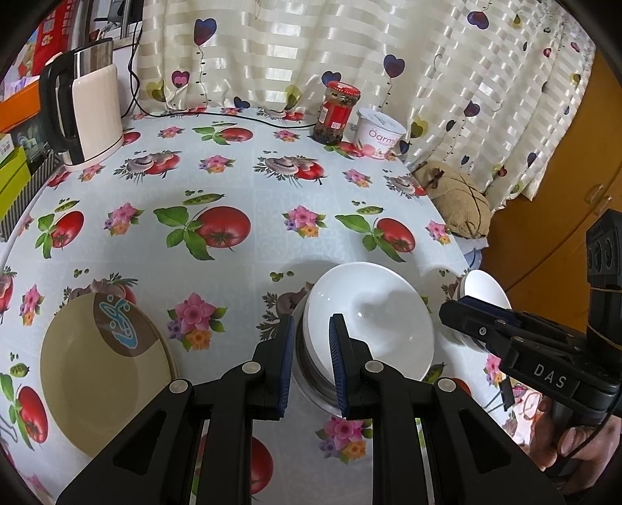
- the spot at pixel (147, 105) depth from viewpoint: 0.375 m
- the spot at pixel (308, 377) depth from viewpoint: 0.148 m
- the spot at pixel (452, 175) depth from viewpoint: 0.615 m
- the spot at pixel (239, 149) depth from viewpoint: 0.376 m
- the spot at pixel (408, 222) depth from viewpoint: 0.372 m
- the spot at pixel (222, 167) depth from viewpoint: 0.335 m
